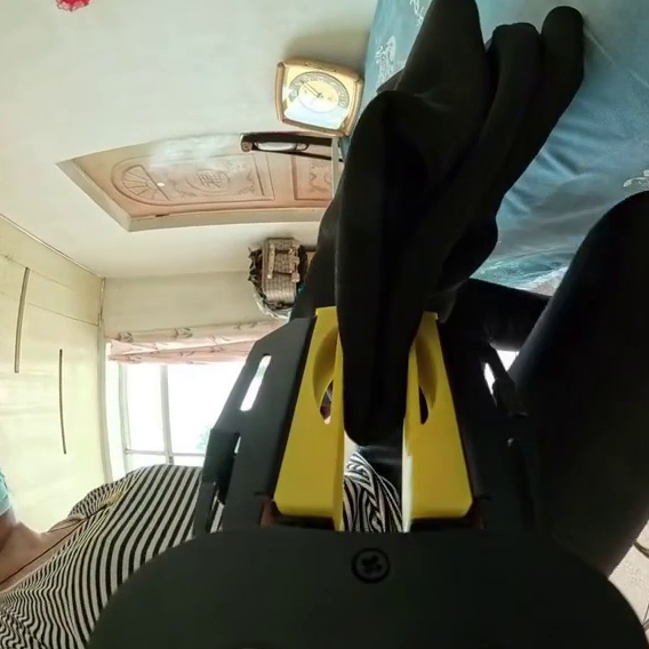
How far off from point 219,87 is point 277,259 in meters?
1.692

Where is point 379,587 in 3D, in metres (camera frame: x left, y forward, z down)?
(-0.008, 0.041, 0.043)

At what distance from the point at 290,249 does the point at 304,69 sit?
1.828m

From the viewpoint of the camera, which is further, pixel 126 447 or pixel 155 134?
pixel 126 447

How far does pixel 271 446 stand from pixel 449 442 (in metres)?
0.042

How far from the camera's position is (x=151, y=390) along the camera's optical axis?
3.761 meters

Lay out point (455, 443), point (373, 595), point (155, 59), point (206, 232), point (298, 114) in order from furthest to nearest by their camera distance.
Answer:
point (206, 232) > point (298, 114) > point (155, 59) > point (455, 443) > point (373, 595)

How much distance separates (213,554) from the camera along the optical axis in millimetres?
48

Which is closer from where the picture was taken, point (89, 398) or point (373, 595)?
point (373, 595)

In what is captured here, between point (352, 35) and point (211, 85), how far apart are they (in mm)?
675

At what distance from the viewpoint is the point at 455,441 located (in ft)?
0.226

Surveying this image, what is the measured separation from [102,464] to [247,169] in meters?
3.843

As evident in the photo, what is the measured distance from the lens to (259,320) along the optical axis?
141.56 inches

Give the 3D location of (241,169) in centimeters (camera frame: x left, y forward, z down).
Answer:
(58.9, 202.4, -104.7)

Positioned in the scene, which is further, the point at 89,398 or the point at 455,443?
the point at 89,398

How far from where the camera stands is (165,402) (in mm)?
3722

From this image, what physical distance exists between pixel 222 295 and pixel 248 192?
1.600m

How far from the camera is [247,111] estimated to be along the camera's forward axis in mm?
1402

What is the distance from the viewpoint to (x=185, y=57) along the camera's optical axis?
40.10 inches

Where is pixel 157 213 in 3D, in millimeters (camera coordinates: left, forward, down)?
(1484, 2526, -949)

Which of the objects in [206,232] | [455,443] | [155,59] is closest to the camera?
[455,443]

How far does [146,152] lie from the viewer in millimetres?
1713

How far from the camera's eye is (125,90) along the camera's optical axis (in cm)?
113.0
